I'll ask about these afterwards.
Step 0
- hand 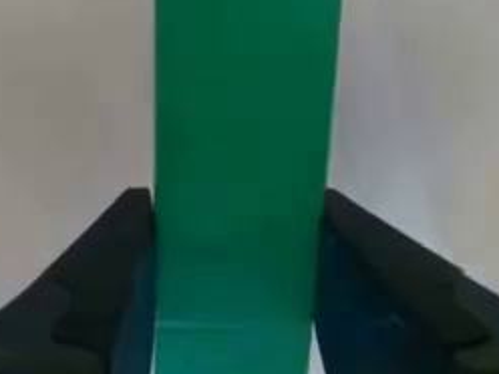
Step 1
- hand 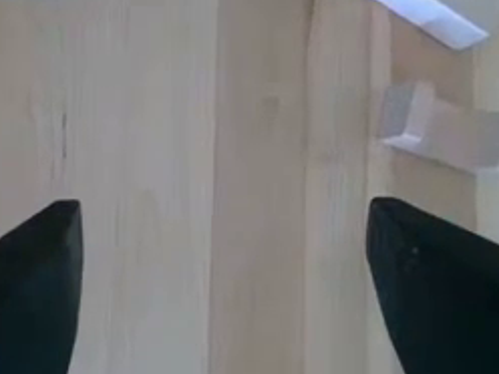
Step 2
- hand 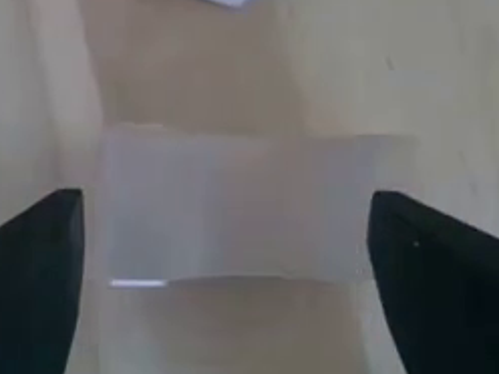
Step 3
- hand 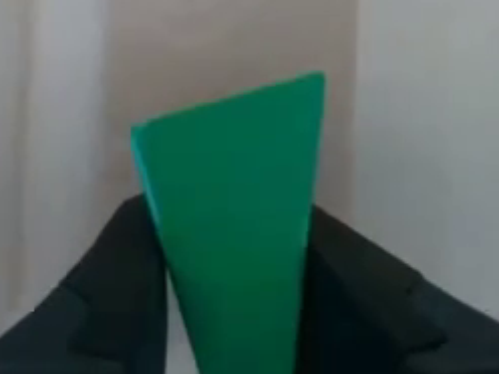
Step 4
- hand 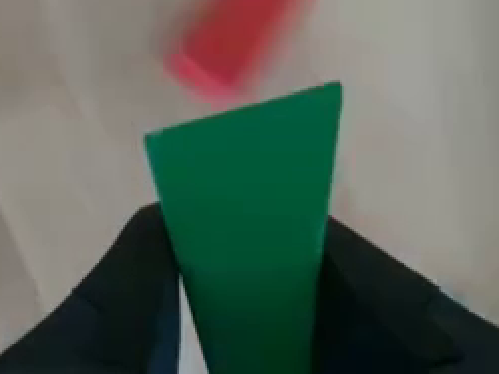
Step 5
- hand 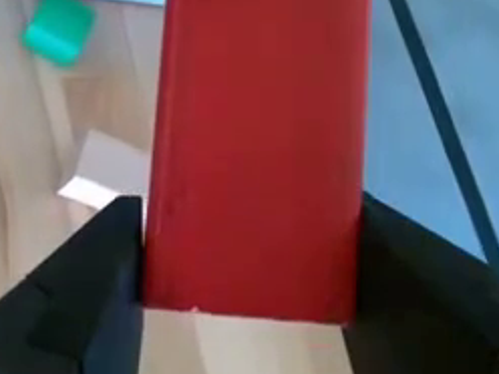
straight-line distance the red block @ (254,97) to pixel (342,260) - 2.5 cm.
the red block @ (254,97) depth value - 9.1 cm.
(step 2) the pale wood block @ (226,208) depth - 15.2 cm.
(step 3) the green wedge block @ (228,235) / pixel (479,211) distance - 6.3 cm.
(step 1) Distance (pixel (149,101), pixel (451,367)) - 25.5 cm.
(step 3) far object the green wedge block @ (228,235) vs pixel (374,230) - Pixel (374,230).
